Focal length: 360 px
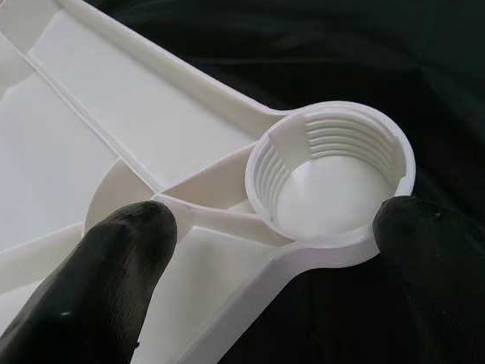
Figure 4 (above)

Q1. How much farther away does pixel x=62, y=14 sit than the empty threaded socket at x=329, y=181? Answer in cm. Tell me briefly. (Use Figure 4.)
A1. Pixel x=62, y=14 sits 13 cm further back.

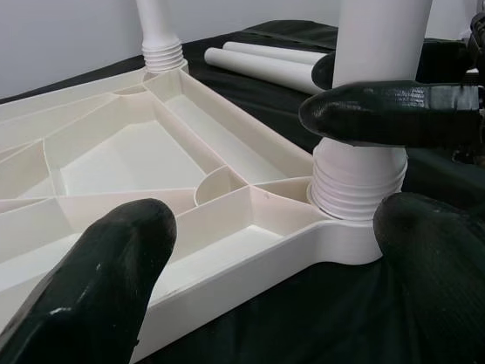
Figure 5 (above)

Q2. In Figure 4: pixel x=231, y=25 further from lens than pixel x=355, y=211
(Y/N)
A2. Y.

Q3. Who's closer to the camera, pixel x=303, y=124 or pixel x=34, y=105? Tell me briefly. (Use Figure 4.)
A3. The closer one is pixel x=303, y=124.

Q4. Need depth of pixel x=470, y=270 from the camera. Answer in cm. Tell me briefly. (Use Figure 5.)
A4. That's 6 cm.

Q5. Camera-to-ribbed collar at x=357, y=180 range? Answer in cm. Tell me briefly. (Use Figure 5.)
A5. Depth: 16 cm.

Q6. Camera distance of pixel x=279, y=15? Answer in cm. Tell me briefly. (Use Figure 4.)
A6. Pixel x=279, y=15 sits about 23 cm away.

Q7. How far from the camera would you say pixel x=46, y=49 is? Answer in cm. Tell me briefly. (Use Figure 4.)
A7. 26 cm, roughly.

